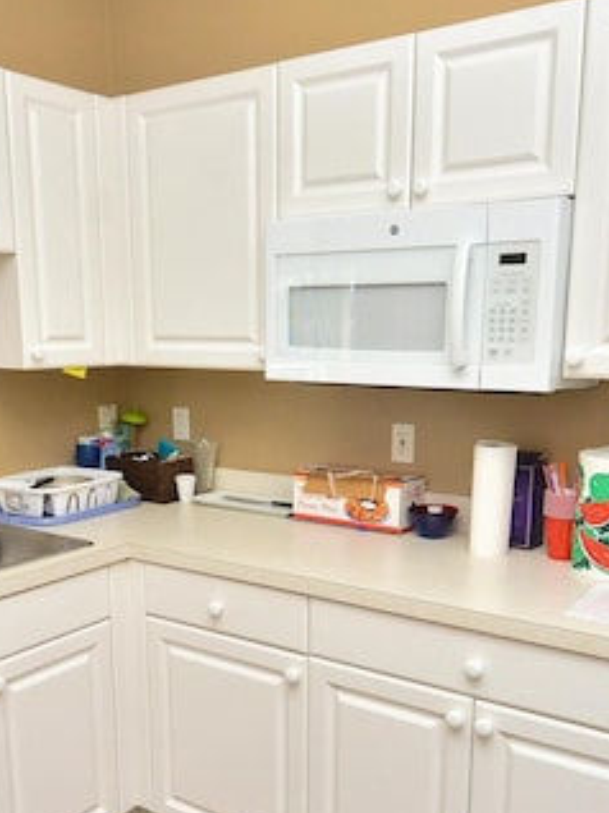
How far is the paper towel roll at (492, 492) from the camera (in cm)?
212.7
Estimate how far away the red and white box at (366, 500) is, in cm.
244.1
